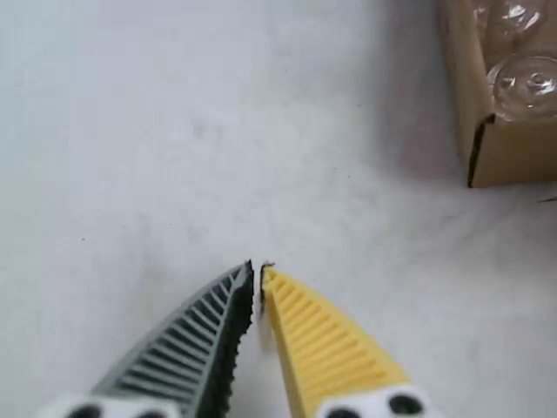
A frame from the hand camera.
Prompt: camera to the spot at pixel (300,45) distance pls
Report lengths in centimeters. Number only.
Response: 23.0

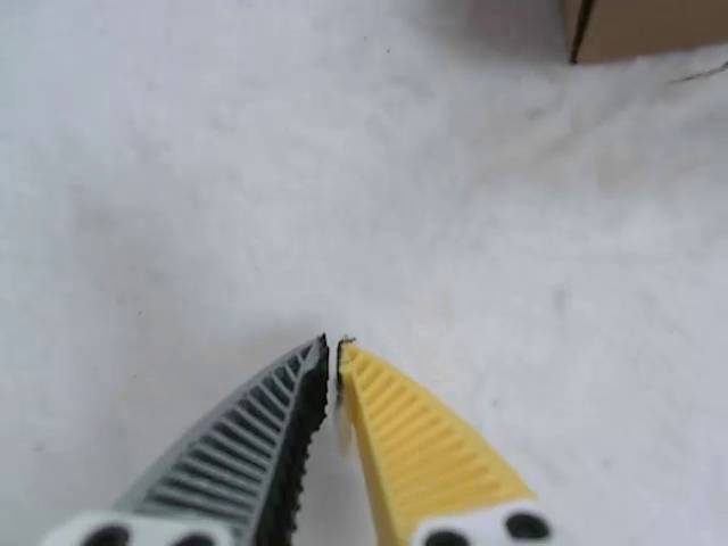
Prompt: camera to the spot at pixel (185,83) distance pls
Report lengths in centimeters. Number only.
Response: 18.9

